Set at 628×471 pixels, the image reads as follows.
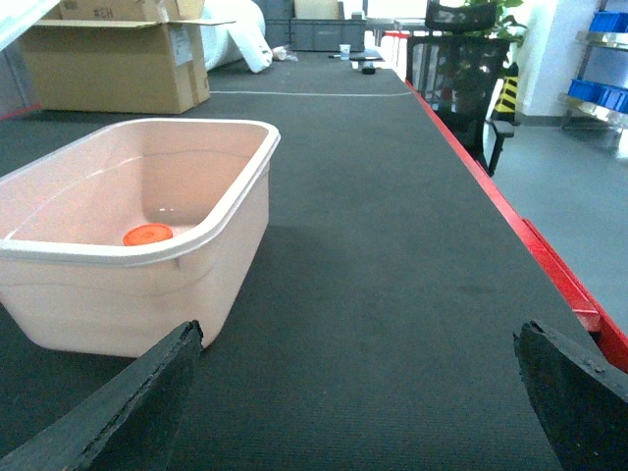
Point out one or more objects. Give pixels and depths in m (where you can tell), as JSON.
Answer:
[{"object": "box", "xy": [235, 186], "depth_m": 0.346}, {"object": "black chair", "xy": [461, 69]}, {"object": "brown cardboard carton", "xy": [118, 59]}, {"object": "capacitor", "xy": [148, 234], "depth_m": 0.402}]

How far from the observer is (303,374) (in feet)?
1.191

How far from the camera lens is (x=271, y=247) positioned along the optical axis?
549 millimetres

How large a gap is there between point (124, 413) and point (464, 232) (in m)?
0.586

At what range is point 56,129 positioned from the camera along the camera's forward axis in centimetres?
105.7

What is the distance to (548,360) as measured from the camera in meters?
0.089

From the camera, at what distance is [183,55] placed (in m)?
1.178

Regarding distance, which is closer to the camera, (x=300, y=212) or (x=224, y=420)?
(x=224, y=420)

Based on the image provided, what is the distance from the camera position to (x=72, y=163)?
444 millimetres

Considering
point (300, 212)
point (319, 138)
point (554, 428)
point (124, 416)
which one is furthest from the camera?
point (319, 138)

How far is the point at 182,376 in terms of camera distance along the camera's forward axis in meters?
0.088

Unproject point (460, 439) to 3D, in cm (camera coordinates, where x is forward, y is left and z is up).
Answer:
(31.3, -11.2, -15.5)

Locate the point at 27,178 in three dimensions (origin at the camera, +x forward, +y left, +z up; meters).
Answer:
(0.386, 0.289, 0.066)

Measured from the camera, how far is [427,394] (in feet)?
1.134

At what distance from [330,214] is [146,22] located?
83.3 centimetres

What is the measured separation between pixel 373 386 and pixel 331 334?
0.073 metres

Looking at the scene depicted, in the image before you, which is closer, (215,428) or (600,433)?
(600,433)

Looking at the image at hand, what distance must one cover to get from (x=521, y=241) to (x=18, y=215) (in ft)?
2.015
